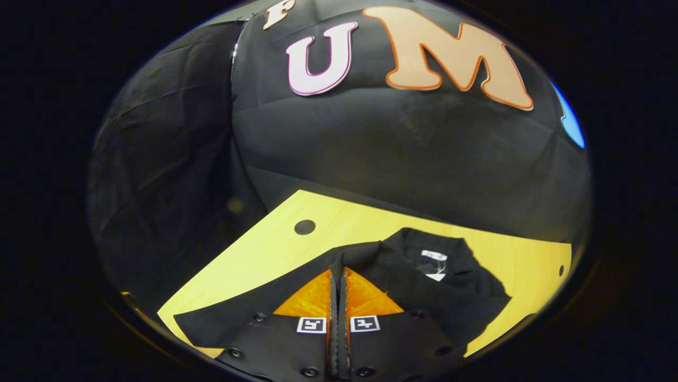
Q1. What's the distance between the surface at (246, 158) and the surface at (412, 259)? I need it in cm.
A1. My estimate is 85.7 centimetres.

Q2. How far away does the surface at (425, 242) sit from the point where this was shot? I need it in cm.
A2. That's 31.9 centimetres.

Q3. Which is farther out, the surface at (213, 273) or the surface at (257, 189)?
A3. The surface at (257, 189) is deeper.

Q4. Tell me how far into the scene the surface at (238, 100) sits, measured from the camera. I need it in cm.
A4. Roughly 56.3 centimetres.

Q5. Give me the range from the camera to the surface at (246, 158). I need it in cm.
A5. It's 77.0 centimetres away.

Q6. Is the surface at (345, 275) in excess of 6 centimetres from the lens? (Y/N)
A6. Y

